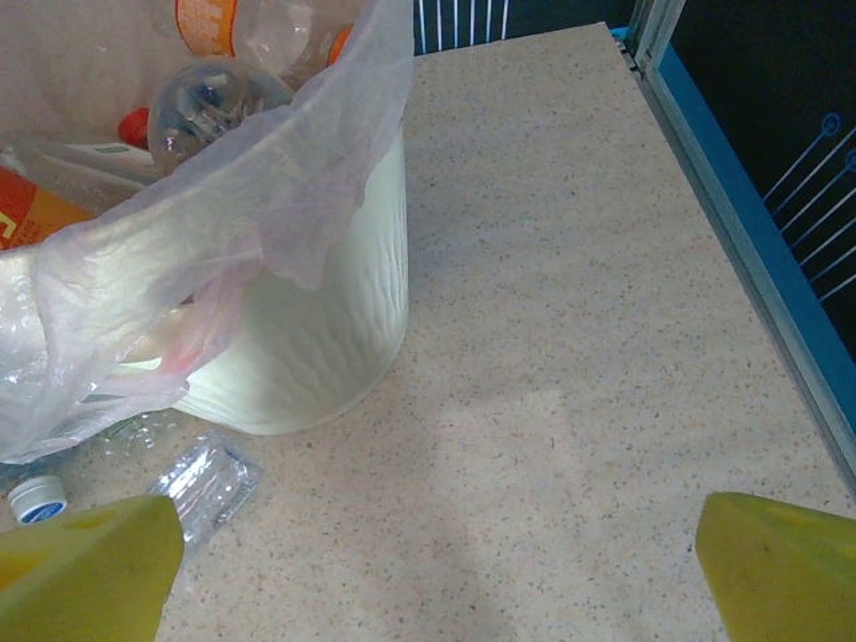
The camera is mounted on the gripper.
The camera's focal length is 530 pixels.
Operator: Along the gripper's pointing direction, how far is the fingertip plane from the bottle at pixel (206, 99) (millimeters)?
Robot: about 143 mm
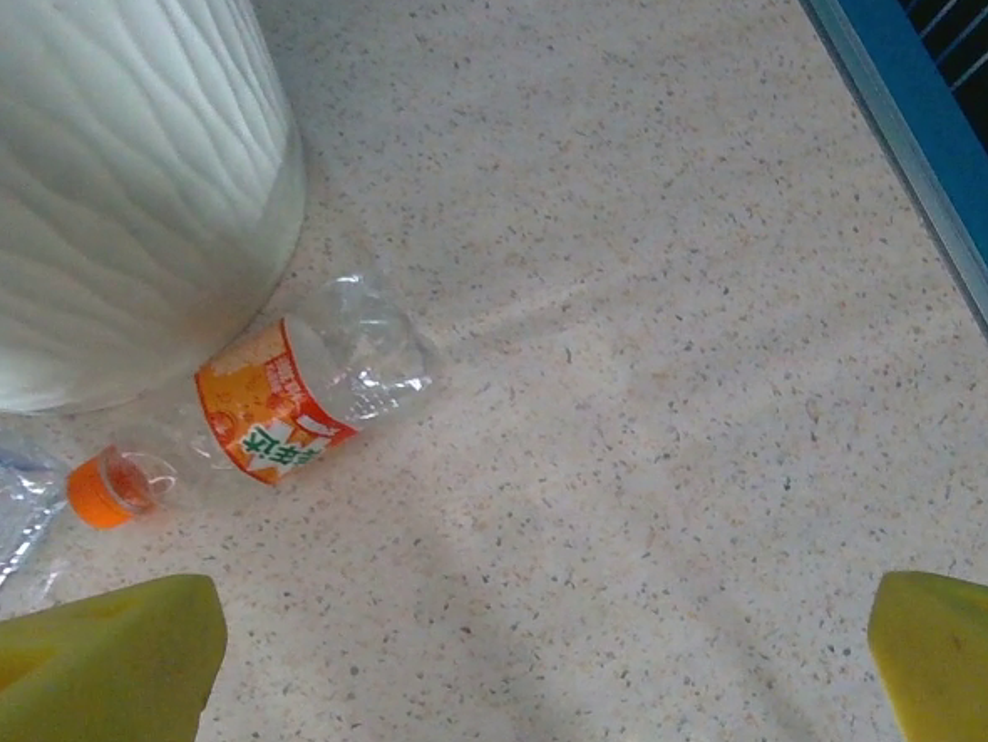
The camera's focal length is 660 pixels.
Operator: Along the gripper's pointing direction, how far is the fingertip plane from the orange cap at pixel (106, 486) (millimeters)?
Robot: about 143 mm
